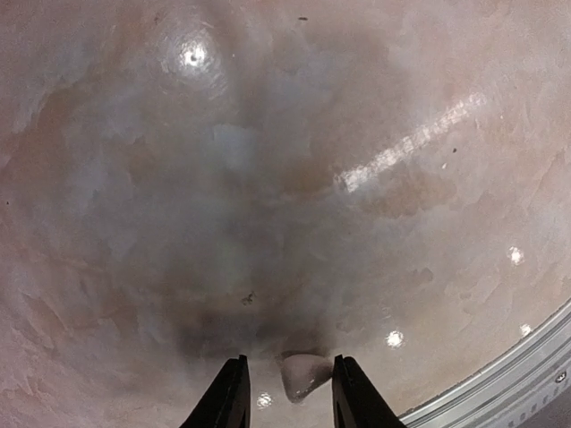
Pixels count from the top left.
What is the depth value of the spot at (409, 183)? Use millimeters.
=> It's about 81 mm away.
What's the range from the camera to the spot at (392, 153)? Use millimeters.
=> 78 mm or so.
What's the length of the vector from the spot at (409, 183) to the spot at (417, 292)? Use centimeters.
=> roughly 3.9 cm
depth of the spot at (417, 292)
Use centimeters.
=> Its depth is about 9.7 cm.
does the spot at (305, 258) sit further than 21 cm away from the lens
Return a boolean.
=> false
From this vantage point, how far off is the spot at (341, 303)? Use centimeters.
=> 9.5 cm from the camera.
